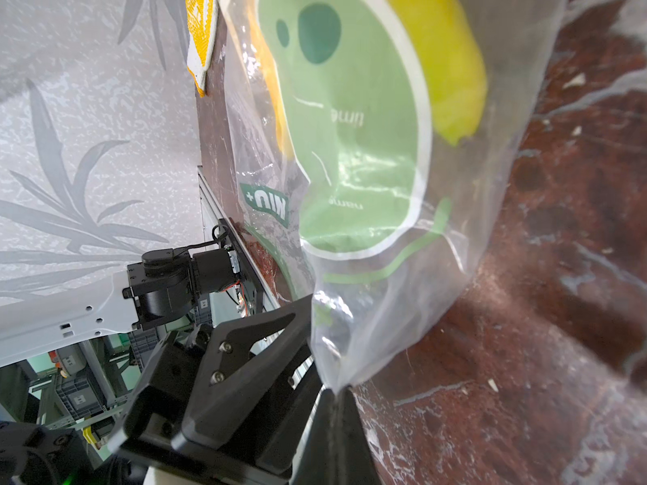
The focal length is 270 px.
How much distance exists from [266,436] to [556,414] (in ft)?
0.435

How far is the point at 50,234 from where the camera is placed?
23.26 inches

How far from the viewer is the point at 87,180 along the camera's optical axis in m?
0.575

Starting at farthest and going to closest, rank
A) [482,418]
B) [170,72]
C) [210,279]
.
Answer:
[170,72]
[210,279]
[482,418]

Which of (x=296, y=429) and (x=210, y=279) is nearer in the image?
(x=296, y=429)

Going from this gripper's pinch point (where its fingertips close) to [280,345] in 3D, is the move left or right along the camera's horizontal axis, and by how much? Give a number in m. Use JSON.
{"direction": "left", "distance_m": 0.026}

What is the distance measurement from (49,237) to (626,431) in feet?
2.764

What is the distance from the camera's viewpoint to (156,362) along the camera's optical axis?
15.4cm

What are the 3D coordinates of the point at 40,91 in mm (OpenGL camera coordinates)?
(-477, 239, -483)

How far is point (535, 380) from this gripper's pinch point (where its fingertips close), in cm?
8.0

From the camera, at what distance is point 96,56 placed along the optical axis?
49.4 centimetres

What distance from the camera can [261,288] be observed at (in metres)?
0.387

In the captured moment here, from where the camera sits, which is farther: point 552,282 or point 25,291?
point 25,291

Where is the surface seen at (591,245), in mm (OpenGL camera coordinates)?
(85, -1, -83)

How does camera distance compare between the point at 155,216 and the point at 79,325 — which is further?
the point at 155,216

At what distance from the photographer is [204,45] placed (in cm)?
40.3

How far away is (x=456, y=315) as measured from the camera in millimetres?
129

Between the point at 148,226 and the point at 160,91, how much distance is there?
290 mm

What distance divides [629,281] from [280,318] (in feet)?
0.476

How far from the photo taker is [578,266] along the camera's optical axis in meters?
0.087

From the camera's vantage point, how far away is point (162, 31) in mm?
518

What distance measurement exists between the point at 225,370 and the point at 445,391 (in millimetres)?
118

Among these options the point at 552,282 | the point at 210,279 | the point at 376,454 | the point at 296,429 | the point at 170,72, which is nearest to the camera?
the point at 552,282

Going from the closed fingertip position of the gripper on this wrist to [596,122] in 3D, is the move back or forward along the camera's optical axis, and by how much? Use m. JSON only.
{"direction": "back", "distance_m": 0.017}

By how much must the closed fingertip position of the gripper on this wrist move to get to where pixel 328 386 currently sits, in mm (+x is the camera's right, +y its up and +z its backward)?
(-3, 7, 4)

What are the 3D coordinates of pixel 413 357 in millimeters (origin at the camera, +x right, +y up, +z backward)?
(53, -63, -159)

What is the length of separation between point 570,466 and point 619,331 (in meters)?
0.055
